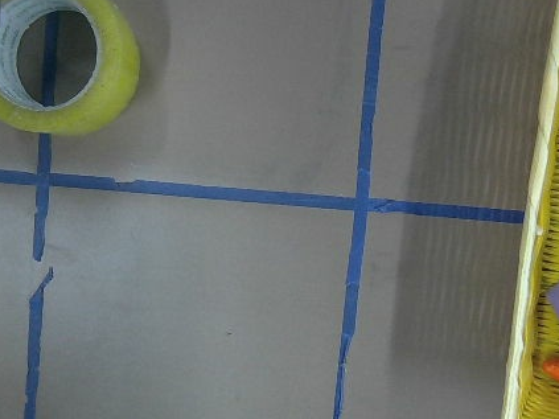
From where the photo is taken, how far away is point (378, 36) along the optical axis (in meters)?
0.460

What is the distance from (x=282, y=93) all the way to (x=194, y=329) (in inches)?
7.68

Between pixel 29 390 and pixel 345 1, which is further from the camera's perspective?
pixel 29 390

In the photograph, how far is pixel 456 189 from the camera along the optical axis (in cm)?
46.7

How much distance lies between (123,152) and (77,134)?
0.121 feet

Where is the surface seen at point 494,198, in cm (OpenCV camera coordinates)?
(16.4, -0.8, 46.6)

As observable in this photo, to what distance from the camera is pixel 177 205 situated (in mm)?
475

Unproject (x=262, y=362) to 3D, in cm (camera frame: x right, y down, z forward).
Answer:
(-1.3, 12.0, 48.1)

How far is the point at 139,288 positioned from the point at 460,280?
0.249m

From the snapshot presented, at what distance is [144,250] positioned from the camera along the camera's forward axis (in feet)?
1.570

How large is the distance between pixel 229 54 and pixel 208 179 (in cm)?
9.5

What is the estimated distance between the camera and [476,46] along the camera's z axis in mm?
458

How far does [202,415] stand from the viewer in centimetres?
48.6

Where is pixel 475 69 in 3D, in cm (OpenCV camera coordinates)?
(14.7, -10.5, 46.0)

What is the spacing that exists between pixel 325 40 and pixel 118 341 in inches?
11.11

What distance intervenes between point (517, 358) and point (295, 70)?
257 millimetres

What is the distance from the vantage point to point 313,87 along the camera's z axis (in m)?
0.464

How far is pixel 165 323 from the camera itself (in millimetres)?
482

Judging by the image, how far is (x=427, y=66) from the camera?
0.460 metres
